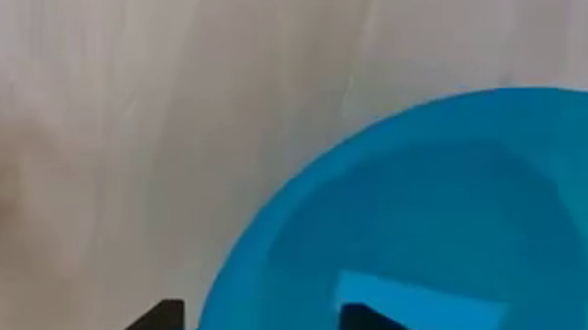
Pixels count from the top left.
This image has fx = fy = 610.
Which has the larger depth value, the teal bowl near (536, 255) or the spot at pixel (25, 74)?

The teal bowl near (536, 255)

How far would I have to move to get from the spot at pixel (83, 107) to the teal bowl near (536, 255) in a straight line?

4.9 inches

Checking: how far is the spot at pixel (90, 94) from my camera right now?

5.8 inches

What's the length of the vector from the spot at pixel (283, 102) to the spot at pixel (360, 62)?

0.8 inches

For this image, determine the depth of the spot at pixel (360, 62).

6.2 inches

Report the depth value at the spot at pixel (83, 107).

5.8 inches

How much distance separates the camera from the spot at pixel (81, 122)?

5.9 inches

